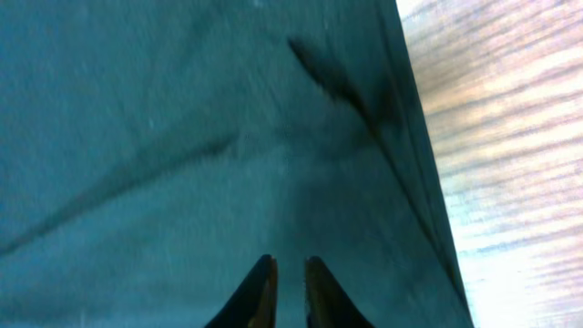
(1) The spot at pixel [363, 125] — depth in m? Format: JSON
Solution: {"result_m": 0.126}
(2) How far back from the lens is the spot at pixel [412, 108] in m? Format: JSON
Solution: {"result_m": 0.120}
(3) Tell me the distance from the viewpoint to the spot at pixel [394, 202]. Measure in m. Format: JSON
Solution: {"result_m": 0.133}
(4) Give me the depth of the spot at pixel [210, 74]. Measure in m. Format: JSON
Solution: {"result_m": 0.134}
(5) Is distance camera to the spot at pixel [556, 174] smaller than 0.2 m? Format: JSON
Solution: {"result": true}
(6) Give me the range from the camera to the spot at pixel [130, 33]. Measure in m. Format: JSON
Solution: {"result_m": 0.136}
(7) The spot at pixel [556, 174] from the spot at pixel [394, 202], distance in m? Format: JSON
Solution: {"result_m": 0.062}
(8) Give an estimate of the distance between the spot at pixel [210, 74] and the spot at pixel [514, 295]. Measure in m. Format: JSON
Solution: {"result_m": 0.173}
